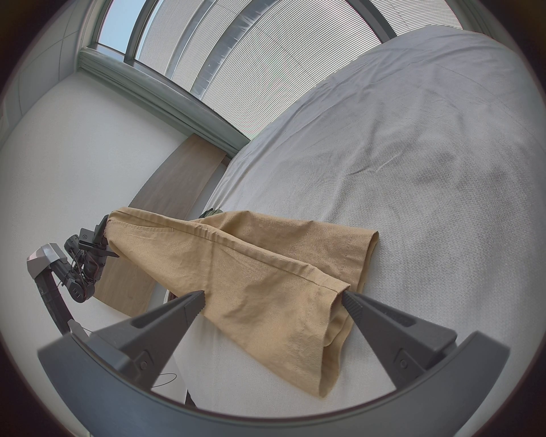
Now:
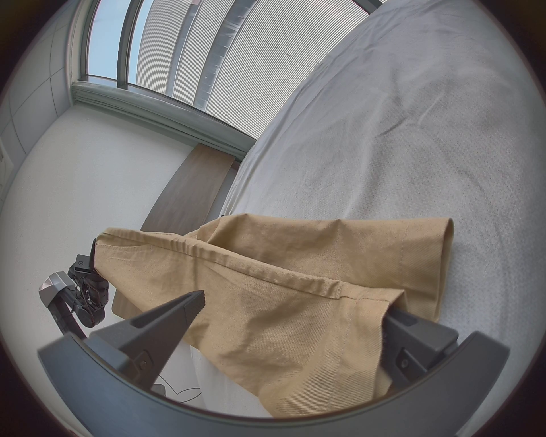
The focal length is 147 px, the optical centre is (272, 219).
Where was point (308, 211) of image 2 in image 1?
[294, 216]
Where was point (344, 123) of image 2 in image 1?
[329, 156]
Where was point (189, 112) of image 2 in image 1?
[189, 101]
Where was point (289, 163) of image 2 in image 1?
[282, 175]
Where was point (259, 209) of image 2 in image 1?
[252, 208]
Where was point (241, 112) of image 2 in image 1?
[240, 111]
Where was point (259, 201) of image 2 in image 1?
[252, 201]
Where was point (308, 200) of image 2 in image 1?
[295, 208]
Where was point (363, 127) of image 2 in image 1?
[341, 164]
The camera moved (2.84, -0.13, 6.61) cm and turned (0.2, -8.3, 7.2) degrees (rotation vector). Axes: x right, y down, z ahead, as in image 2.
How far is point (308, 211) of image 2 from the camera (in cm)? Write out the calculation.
Match in image 1: (294, 216)
Lens distortion: small
Without the rotation = (294, 216) rotated by (-0.2, 8.3, -7.2) degrees = (316, 212)
Parallax in x = 316 − 308 = 8 px, too small to triangulate
Depth ≈ 16.8 cm
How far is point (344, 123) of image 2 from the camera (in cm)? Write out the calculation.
Match in image 1: (329, 156)
Lens distortion: too large to triangulate
Depth ≈ 15.9 cm
